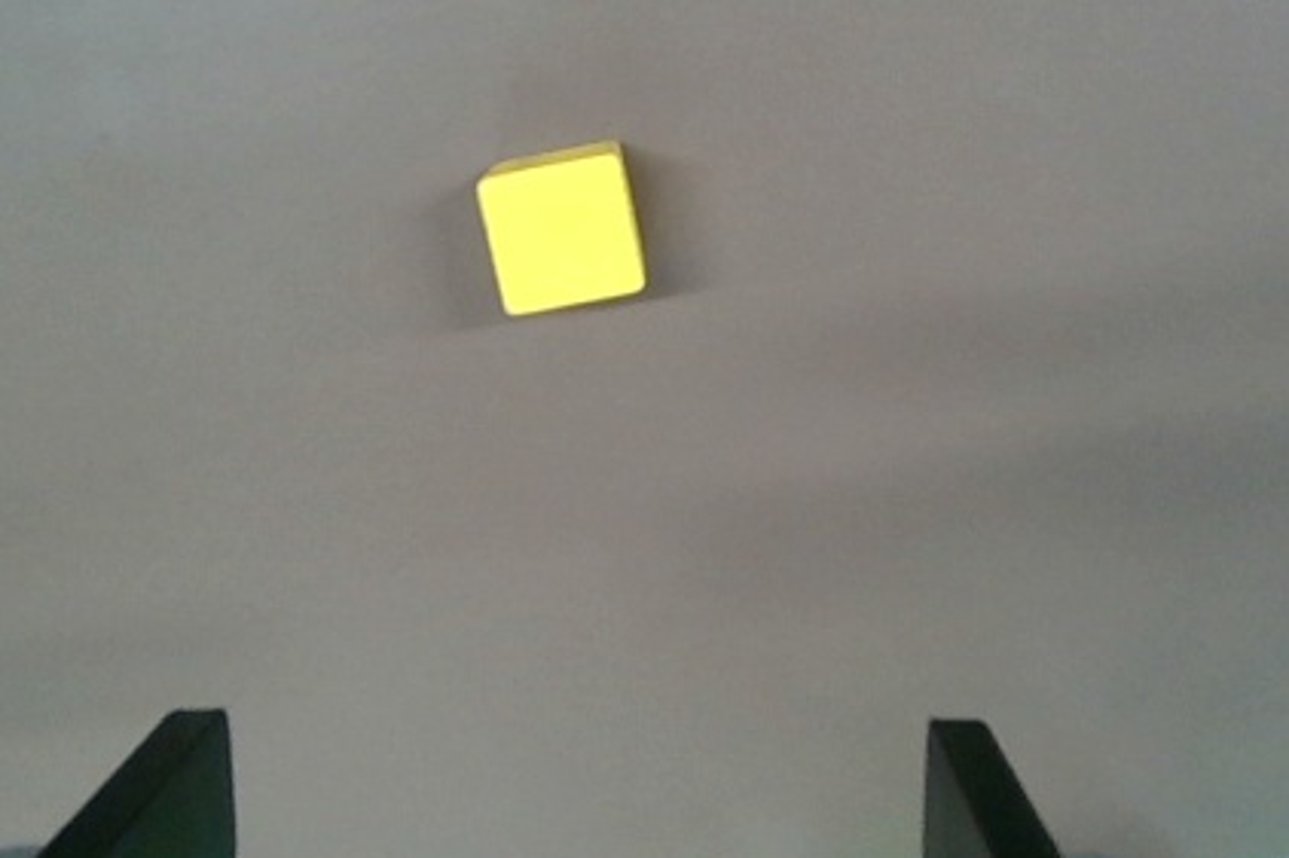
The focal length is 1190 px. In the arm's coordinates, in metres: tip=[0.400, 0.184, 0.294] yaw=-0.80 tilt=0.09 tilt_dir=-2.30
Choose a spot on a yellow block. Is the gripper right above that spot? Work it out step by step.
Yellow block: at (560, 224)
Going straight down, the gripper lands at: (626, 311)
Gap right in the image ~ -0.020 m
Gap up in the image ~ 0.041 m
Image right, in the arm's axes = (cos(yaw), sin(yaw)) = (cos(-0.80), sin(-0.80)) = (0.697, -0.717)
Image up, in the arm's axes = (-sin(yaw), cos(yaw)) = (0.717, 0.697)
Move = gap right * image right + gap up * image up = -0.020 * (0.697, -0.717) + 0.041 * (0.717, 0.697) = (0.015, 0.043) m
New position = tip + move = (0.400, 0.184) + (0.015, 0.043) = (0.415, 0.227) m
Distance to move = sqrt(0.015**2 + 0.043**2) = 0.046 m
Lined up (within 0.02 m)? 0.046 >= 0.02, so no
